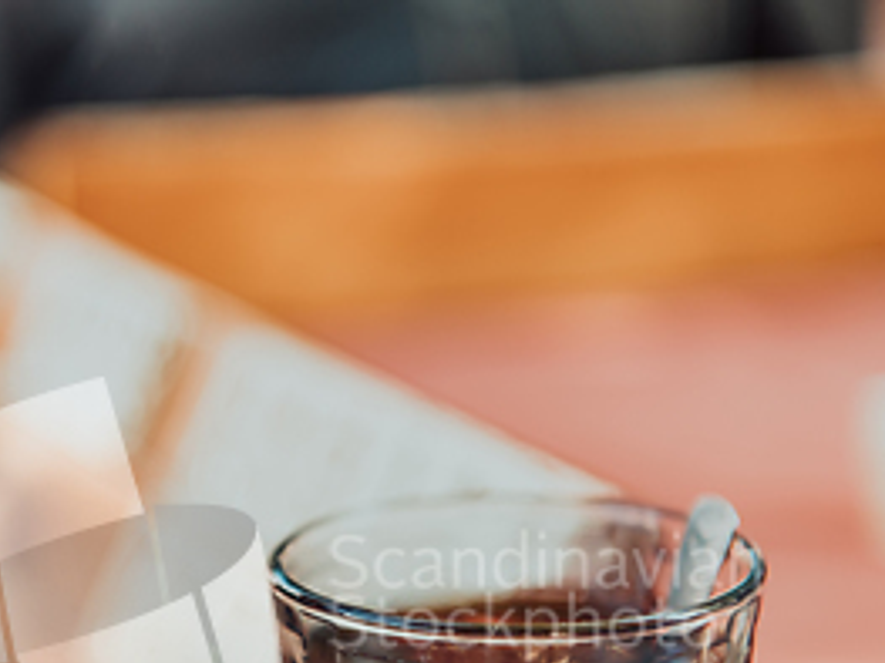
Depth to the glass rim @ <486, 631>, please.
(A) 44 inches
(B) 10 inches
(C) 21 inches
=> (B)
